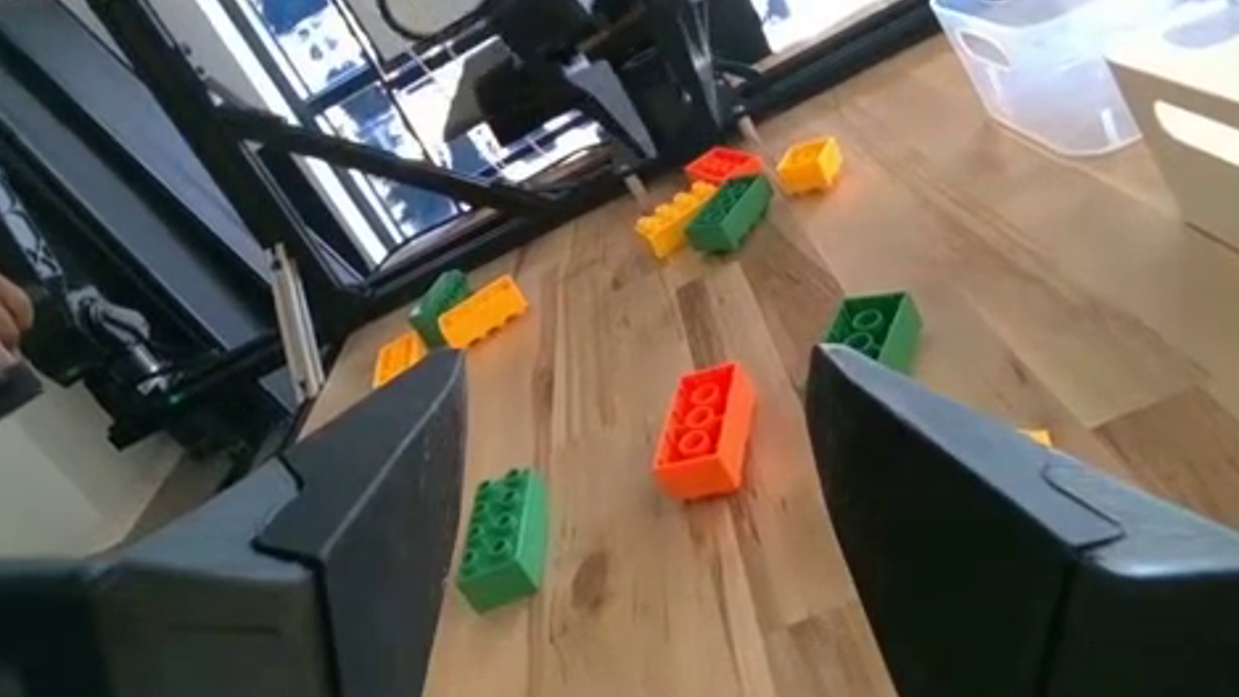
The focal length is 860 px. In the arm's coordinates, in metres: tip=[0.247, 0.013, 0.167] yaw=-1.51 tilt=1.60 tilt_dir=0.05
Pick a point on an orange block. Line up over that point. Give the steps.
Orange block: pixel (698, 452)
Where the gripper would land: below the image
Error right in the image ≈ -0.032 m
Error up in the image ≈ 0.218 m
Image right, in the arm's axes = (cos(yaw), sin(yaw)) = (cos(-1.51), sin(-1.51)) = (0.061, -0.998)
Image up, in the arm's axes = (-sin(yaw), cos(yaw)) = (0.998, 0.061)
Move = error right * image right + error up * image up = -0.032 * (0.061, -0.998) + 0.218 * (0.998, 0.061) = (0.216, 0.045) m
Goal = tip + move = (0.247, 0.013) + (0.216, 0.045) = (0.463, 0.058) m
Distance to move = sqrt(0.216^2 + 0.045^2) = 0.221 m
Lined up before moving (within 0.02 m)? 0.221 >= 0.02, so no
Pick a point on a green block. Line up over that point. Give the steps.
Green block: pixel (500, 576)
Where the gripper would land: below the image
Error right in the image ≈ -0.133 m
Error up in the image ≈ 0.206 m
Image right, in the arm's axes = (cos(yaw), sin(yaw)) = (cos(-1.51), sin(-1.51)) = (0.061, -0.998)
Image up, in the arm's axes = (-sin(yaw), cos(yaw)) = (0.998, 0.061)
Move = error right * image right + error up * image up = -0.133 * (0.061, -0.998) + 0.206 * (0.998, 0.061) = (0.197, 0.145) m
Goal = tip + move = (0.247, 0.013) + (0.197, 0.145) = (0.444, 0.158) m
Distance to move = sqrt(0.197^2 + 0.145^2) = 0.245 m
Lined up before moving (within 0.02 m)? 0.245 >= 0.02, so no
